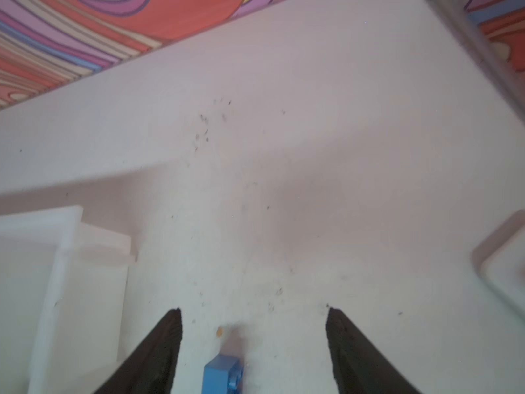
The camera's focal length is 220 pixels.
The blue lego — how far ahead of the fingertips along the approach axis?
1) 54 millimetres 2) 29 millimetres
2
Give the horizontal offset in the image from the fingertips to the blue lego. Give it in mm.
19 millimetres to the left.
